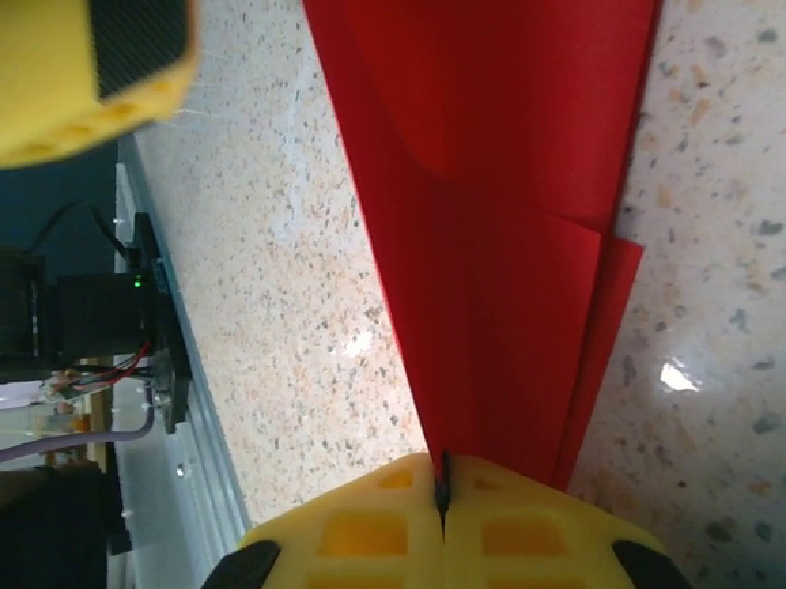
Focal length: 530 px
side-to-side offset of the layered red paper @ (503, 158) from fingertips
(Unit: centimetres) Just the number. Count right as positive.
1.0
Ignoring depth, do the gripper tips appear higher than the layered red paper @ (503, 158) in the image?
no
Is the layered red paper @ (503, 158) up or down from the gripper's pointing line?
up
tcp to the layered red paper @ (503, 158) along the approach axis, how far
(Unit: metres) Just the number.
0.025
